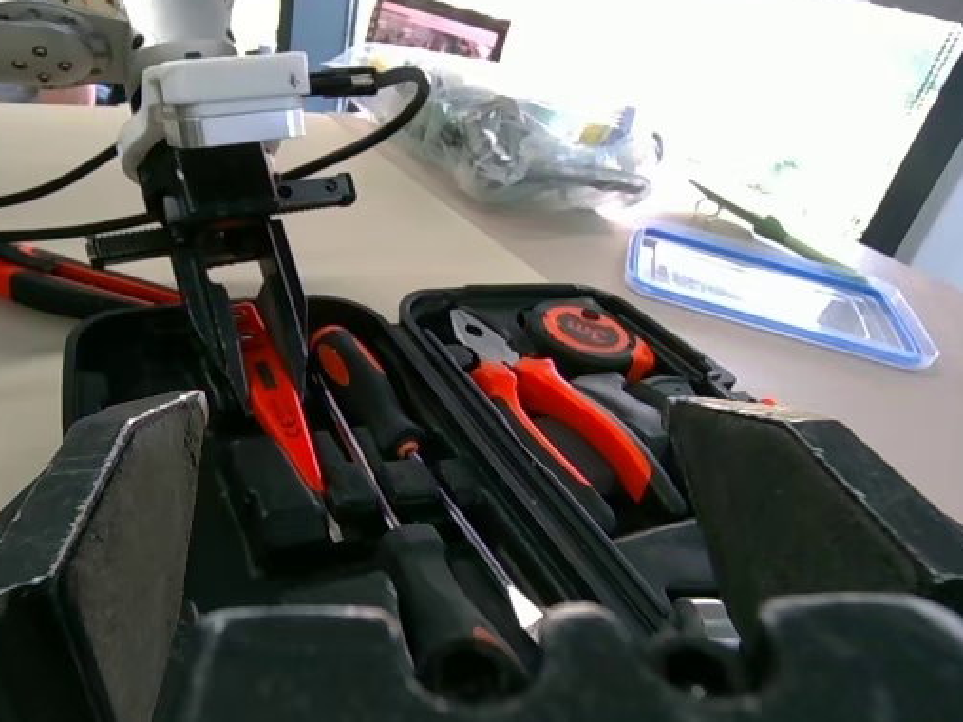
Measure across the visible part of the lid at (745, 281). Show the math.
True size ≈ 20.6 cm
Endpoints: (630, 249), (926, 333)
Size in pixels = √((926 - 630)² + (333 - 249)²) = 308 px
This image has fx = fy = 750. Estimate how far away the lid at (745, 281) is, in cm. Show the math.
Depth = focal length · true size / size in pixels = 750 · 20.6 / 308 = 50.2 cm
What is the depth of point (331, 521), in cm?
25.2
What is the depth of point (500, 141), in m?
0.553
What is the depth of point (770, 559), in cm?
7.6
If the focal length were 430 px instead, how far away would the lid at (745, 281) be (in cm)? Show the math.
Depth = focal length · true size / size in pixels = 430 · 20.6 / 308 = 28.8 cm
